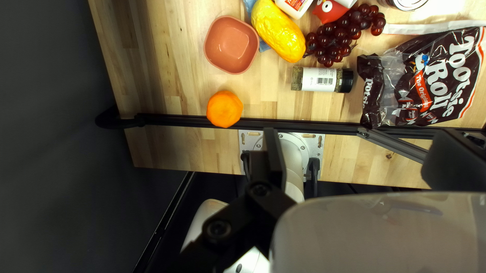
The width across the orange at pixel (225, 104) works out to 0.07 m.
Between the orange at pixel (225, 104) and the pink bowl at pixel (231, 43), the distance is 0.11 m.
The spice jar at pixel (312, 79) is roughly 0.04 m across.
The pink bowl has a depth from the camera of 0.50 m.
The pink bowl is approximately 0.10 m in width.
Along the camera's viewing axis, the spice jar at pixel (312, 79) is 0.47 m out.
